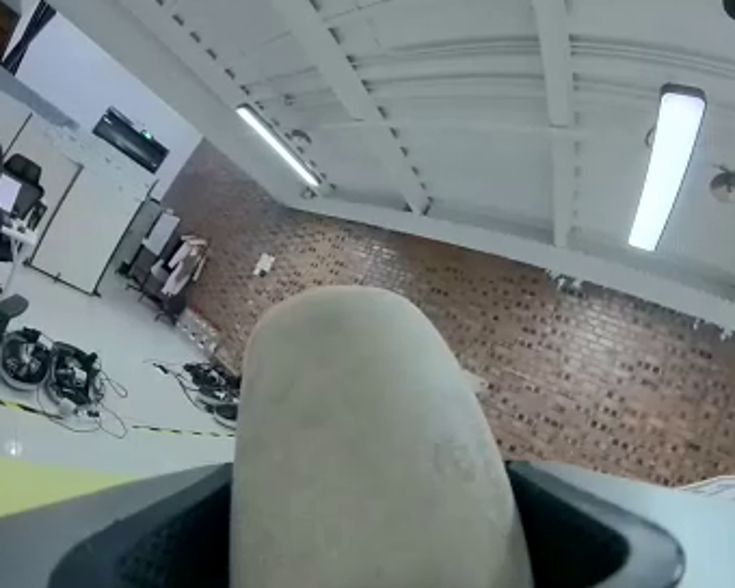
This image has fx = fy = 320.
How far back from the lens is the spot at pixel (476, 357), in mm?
2566

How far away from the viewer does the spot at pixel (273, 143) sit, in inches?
117

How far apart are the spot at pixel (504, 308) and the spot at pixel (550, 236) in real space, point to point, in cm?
80

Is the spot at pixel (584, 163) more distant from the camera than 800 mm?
Yes.

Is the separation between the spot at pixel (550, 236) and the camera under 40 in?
No.

